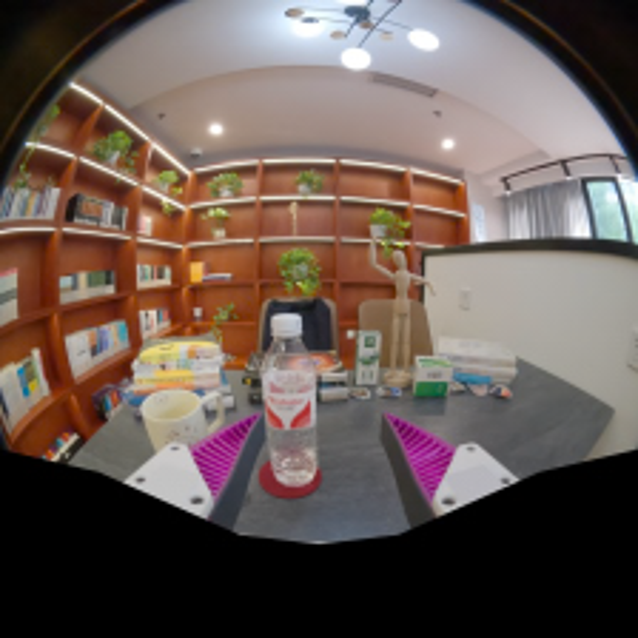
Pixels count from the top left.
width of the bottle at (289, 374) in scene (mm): 50
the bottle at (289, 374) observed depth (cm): 23.8
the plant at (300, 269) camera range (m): 2.344
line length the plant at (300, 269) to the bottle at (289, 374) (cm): 217.6
